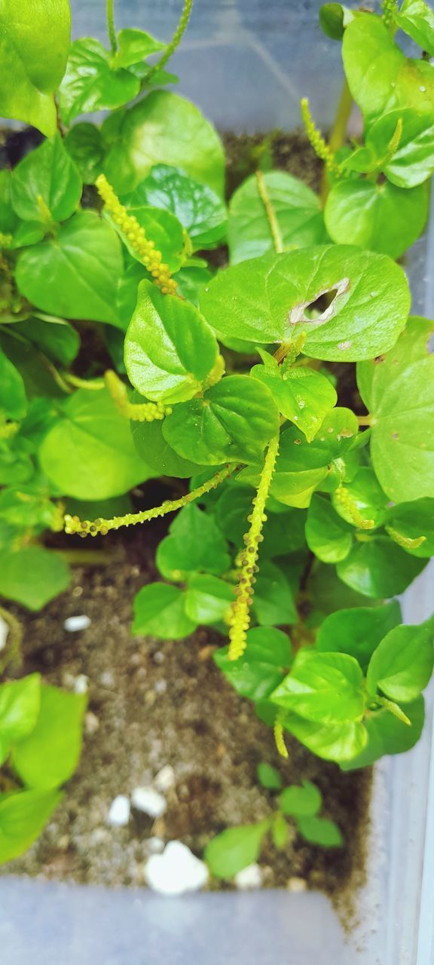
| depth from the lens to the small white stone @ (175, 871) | 18.9 centimeters |
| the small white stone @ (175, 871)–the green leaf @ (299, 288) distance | 13.2 centimeters |
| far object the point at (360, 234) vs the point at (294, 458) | the point at (360, 234) |
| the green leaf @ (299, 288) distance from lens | 11.5 centimeters |
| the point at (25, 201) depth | 14.2 centimeters |
